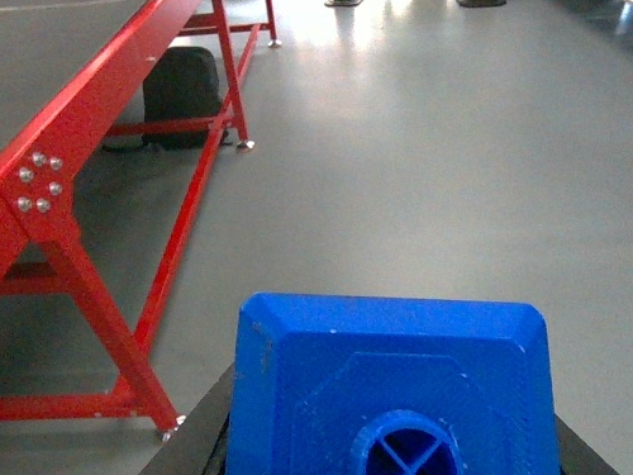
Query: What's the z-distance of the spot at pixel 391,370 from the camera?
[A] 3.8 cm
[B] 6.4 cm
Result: B
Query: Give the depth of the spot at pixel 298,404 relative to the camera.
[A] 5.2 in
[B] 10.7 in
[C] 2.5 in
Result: C
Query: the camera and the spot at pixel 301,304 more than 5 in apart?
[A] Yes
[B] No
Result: B
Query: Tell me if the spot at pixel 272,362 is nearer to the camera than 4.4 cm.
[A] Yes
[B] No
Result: B
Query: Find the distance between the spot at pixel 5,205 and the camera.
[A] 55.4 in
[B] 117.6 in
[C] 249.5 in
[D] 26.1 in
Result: D
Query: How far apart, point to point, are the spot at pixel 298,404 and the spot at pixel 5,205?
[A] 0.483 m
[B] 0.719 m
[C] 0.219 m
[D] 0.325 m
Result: B
